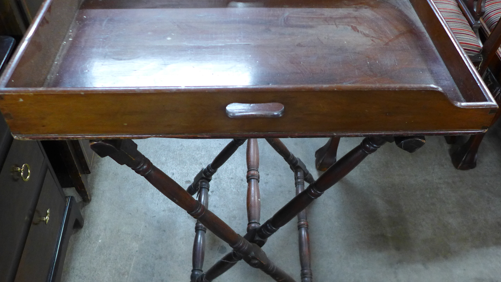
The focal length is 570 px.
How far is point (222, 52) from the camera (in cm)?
87.7
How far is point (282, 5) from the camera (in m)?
0.99
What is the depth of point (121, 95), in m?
0.70
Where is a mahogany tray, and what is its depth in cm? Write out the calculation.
Pixel: (240, 50)
Edge pixels: (17, 50), (463, 53)
Apparent size = √((463 - 17)² + (53 - 50)²) = 446 px
Real size ≈ 67.6 cm
Depth = focal length · real size / apparent size = 570 · 67.6 / 446 = 86.4 cm
